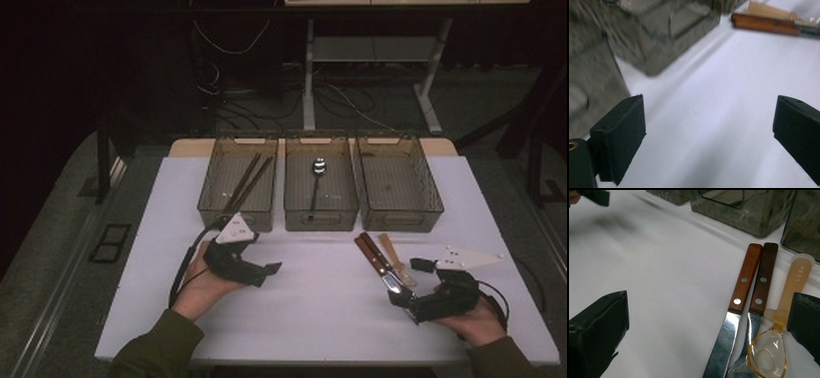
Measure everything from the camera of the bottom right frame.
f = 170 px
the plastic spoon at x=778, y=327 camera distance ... 136 mm.
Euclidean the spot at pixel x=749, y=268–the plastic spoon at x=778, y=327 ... 66 mm.
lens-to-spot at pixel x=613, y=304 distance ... 72 mm.
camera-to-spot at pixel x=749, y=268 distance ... 178 mm.
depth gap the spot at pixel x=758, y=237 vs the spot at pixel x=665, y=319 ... 56 mm.
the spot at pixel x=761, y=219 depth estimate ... 203 mm.
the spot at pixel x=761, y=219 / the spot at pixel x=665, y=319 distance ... 159 mm.
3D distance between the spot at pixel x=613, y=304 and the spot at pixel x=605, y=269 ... 185 mm.
